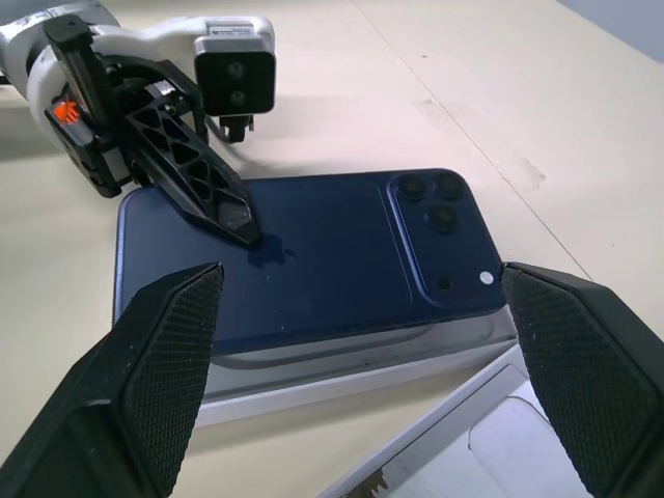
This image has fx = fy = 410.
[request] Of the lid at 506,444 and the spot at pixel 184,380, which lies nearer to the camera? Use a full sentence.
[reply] Between the lid at 506,444 and the spot at pixel 184,380, the one that comes first in depth is the spot at pixel 184,380.
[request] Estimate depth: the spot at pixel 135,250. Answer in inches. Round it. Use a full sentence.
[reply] Relative to the camera, the spot at pixel 135,250 sits at a depth of 6 in.
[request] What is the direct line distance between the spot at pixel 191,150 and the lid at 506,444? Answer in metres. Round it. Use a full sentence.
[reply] A string stretched from the spot at pixel 191,150 to the lid at 506,444 would measure 0.18 m.
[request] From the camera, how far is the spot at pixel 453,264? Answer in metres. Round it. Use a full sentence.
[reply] Along the camera's viewing axis, the spot at pixel 453,264 is 0.19 m out.
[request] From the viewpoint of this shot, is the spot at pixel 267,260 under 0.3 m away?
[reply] Yes
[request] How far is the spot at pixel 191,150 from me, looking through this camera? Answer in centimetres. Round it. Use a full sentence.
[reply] The spot at pixel 191,150 sits 17 cm from the camera.
